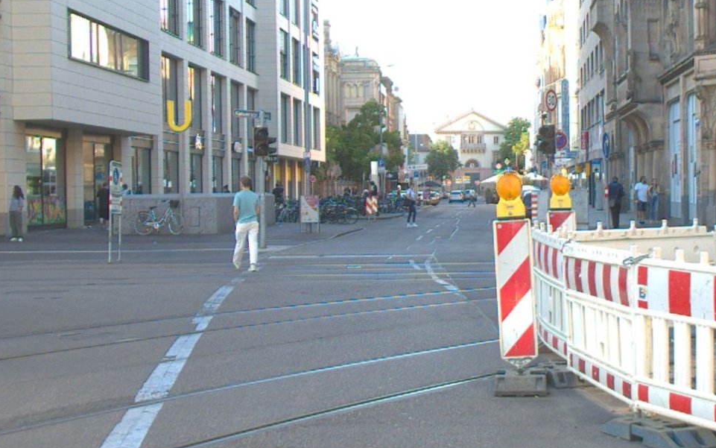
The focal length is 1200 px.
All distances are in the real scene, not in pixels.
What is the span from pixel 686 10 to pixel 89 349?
107ft

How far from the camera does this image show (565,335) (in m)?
10.2

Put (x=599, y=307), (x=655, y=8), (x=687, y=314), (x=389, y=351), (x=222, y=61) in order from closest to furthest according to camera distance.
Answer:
1. (x=687, y=314)
2. (x=599, y=307)
3. (x=389, y=351)
4. (x=655, y=8)
5. (x=222, y=61)

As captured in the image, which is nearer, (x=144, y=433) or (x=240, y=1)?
(x=144, y=433)

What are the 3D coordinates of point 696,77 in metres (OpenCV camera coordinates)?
(10.04, -4.15, 34.96)

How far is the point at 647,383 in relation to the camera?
7278 mm

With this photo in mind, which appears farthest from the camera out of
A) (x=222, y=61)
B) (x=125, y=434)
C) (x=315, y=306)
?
(x=222, y=61)

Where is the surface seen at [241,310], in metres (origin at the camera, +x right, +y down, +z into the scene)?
(-1.44, 1.02, 15.22)

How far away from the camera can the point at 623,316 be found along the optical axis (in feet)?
26.8

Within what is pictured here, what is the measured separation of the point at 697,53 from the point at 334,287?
20.6 meters

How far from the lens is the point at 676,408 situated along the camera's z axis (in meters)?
7.22

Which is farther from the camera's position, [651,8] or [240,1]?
[240,1]

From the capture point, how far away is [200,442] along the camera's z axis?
7.39 metres

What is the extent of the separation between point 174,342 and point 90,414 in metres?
3.59

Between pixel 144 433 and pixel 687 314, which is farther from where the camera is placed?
pixel 144 433

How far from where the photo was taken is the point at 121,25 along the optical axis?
49.6 metres

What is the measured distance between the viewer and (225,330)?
1314cm

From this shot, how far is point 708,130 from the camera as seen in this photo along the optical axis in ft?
116

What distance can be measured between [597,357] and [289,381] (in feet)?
7.95

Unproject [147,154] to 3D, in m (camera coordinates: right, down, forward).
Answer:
(-10.10, -3.20, 59.37)

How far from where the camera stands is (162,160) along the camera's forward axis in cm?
5974

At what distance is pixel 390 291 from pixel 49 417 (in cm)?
934

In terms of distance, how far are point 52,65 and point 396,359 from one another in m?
33.7
